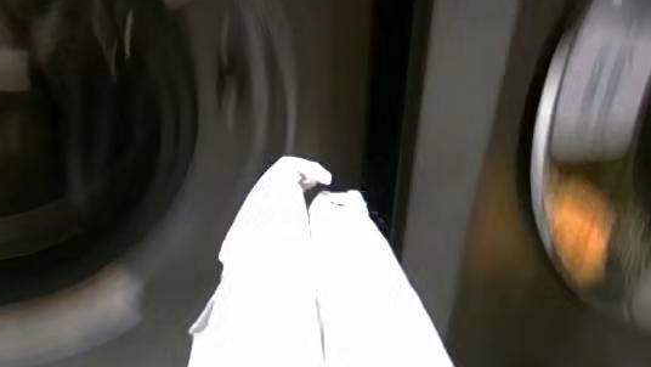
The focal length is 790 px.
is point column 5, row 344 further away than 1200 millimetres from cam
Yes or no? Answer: No
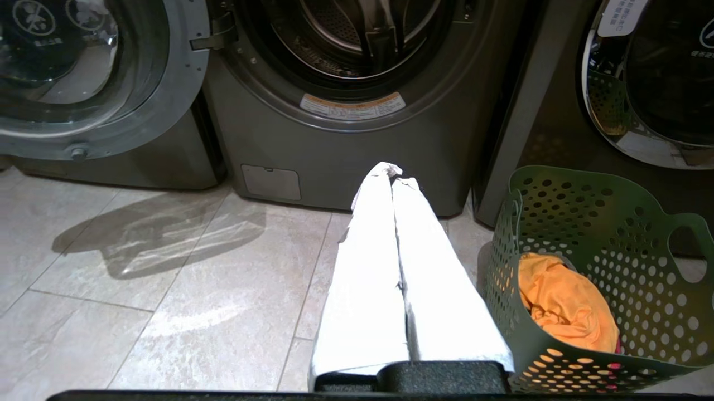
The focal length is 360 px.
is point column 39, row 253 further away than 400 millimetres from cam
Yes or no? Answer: Yes
